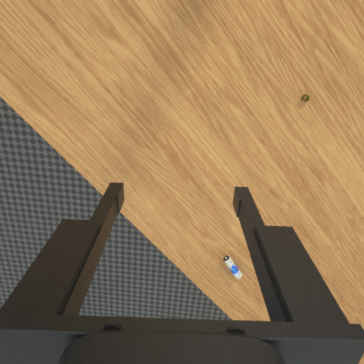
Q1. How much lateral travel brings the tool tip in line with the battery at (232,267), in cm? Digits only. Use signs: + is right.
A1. +9

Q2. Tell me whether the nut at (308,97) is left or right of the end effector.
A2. right

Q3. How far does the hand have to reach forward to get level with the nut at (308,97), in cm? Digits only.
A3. 27

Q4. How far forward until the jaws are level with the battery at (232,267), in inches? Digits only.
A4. 10

